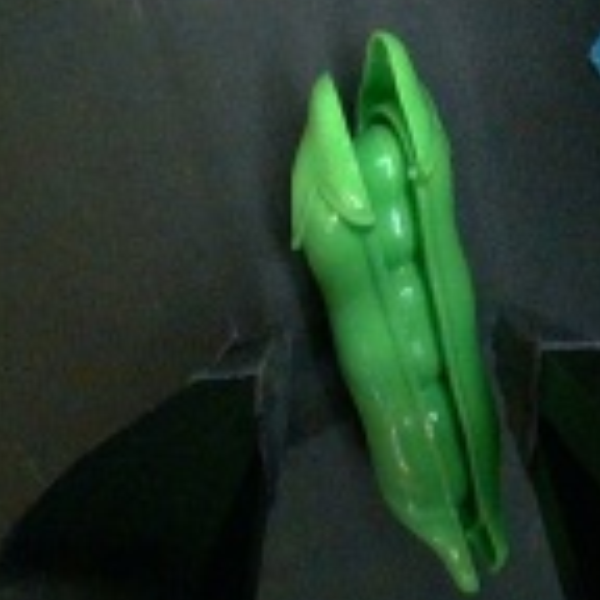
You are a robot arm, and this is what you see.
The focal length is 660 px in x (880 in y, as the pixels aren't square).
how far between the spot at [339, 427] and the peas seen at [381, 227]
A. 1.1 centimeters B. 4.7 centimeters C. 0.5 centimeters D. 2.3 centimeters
B.

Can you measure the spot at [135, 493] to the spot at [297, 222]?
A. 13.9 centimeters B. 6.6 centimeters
B.

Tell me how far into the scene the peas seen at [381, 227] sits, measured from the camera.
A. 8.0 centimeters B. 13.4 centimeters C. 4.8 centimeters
B.

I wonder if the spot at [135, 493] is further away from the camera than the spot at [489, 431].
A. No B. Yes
A.

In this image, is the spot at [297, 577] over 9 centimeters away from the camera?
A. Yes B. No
A.

